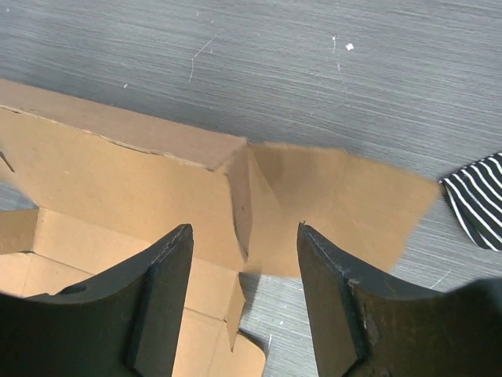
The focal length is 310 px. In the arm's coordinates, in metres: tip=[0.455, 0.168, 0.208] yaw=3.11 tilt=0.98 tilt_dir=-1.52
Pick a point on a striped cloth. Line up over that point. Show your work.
Striped cloth: pixel (473, 188)
Spot straight below the gripper: (268, 226)
Error right in the image ≈ 0.201 m
Error up in the image ≈ 0.035 m
Image right, in the arm's axes = (cos(yaw), sin(yaw)) = (cos(3.11), sin(3.11)) = (-1.000, 0.032)
Image up, in the arm's axes = (-sin(yaw), cos(yaw)) = (-0.032, -1.000)
Move = error right · image right + error up · image up = 0.201 · (-1.000, 0.032) + 0.035 · (-0.032, -1.000) = (-0.202, -0.029) m
New position = tip + move = (0.455, 0.168) + (-0.202, -0.029) = (0.253, 0.139) m
Length of the move = √((-0.202)² + (-0.029)²) = 0.204 m
Lined up already (within 0.02 m)? 0.204 ≥ 0.02, so no
